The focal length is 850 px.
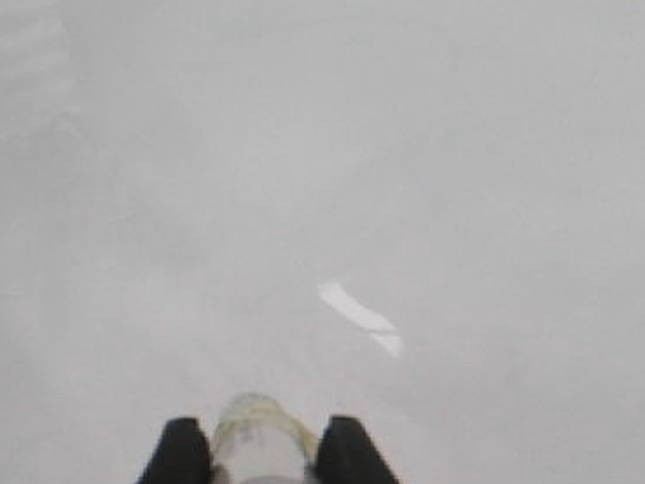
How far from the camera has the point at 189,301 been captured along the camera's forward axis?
0.329 meters

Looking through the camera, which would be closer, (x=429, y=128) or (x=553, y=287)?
(x=553, y=287)

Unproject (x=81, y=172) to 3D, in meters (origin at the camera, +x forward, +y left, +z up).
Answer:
(0.396, 0.113, 0.033)

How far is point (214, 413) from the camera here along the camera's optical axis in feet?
0.997

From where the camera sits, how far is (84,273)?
373mm

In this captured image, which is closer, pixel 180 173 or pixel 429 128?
pixel 429 128

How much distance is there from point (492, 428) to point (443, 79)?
0.113 m

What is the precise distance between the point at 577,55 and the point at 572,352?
0.284ft

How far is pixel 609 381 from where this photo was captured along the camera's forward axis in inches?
9.04

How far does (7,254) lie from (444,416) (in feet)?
0.831

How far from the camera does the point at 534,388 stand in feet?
0.790

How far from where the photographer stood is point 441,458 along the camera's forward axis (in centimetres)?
25.1

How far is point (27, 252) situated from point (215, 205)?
0.122 meters

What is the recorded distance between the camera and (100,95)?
404mm

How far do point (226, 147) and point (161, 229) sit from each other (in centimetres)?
4.4

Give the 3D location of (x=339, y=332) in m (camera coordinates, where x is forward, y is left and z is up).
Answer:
(0.284, -0.006, -0.030)

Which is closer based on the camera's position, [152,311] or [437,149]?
[437,149]

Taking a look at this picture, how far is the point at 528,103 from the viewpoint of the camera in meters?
0.262

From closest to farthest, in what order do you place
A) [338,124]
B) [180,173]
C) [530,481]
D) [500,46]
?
1. [530,481]
2. [500,46]
3. [338,124]
4. [180,173]

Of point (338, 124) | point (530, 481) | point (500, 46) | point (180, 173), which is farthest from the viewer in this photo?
point (180, 173)

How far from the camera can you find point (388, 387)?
26.8cm

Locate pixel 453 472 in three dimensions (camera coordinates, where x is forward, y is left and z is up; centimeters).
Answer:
(24.8, -3.7, -6.6)

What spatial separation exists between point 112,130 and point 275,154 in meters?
0.105
